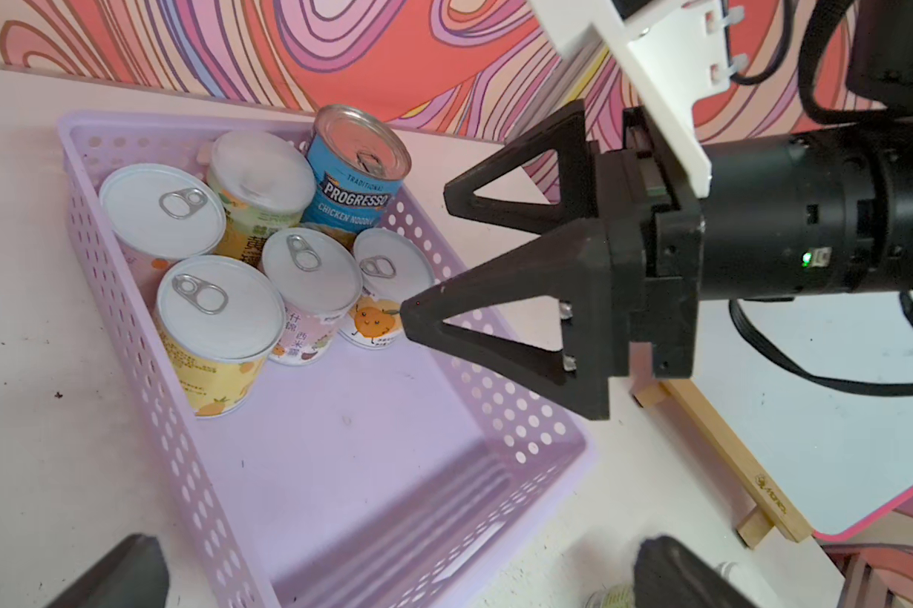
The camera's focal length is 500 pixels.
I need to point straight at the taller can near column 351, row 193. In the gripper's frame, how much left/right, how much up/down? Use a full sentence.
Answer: The gripper should go 1.4 in to the left and 1.1 in down.
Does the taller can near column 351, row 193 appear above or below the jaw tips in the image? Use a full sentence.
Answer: The taller can near column 351, row 193 appears above the jaw tips in the image.
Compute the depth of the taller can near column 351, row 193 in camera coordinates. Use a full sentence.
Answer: Measured from the camera, the taller can near column 351, row 193 is 15.0 in away.
